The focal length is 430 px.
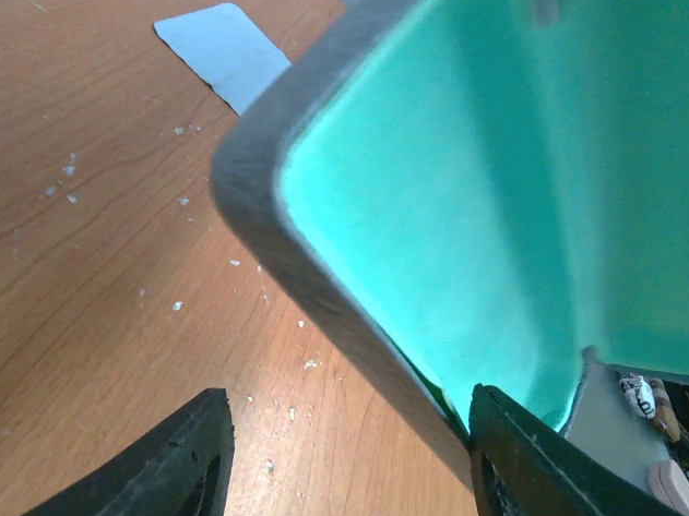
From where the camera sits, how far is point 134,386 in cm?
18.2

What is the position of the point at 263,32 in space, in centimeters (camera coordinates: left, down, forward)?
(8.0, -22.3, 41.9)

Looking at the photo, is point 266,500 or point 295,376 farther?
point 295,376

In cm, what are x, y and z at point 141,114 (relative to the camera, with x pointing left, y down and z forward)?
(12.4, -8.8, 25.8)

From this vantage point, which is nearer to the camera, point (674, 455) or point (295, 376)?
point (295, 376)

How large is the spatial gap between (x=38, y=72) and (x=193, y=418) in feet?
0.771

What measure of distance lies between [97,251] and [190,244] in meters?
0.049

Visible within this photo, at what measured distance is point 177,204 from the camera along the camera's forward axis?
0.245 meters

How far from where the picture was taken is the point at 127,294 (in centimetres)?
19.9

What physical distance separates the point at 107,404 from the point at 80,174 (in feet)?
0.378

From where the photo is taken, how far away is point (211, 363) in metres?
0.212

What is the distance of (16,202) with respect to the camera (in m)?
0.184

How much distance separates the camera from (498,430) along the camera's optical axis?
77 mm

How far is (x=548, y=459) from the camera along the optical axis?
6.1cm

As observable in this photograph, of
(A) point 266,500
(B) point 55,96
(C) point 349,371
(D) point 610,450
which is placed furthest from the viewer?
(D) point 610,450

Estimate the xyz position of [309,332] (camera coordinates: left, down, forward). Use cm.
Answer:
(2.2, 4.7, 27.0)

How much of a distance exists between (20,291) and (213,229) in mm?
105

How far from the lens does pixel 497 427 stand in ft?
0.254

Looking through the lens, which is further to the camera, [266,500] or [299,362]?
[299,362]

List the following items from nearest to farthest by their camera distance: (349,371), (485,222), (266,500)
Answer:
(485,222) < (266,500) < (349,371)

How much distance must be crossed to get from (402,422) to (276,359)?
0.105m

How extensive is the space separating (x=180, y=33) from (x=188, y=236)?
184mm

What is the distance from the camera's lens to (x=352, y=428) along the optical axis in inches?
10.04
